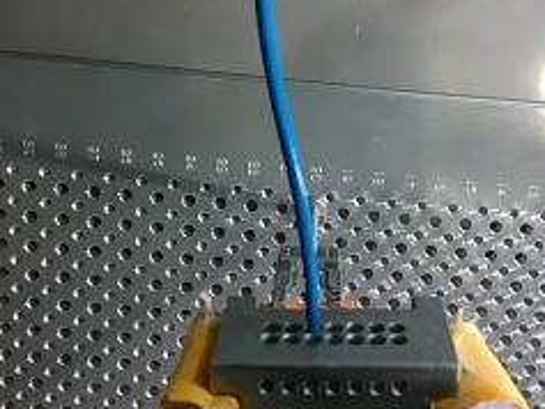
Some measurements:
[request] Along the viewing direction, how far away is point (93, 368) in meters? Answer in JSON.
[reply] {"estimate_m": 0.48}
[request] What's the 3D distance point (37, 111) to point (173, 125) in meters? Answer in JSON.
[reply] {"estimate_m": 0.08}
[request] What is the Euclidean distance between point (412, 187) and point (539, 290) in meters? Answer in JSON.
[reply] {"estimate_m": 0.11}
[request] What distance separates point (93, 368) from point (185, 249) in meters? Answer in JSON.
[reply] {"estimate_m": 0.11}
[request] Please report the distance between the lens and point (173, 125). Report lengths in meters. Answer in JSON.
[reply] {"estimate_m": 0.44}
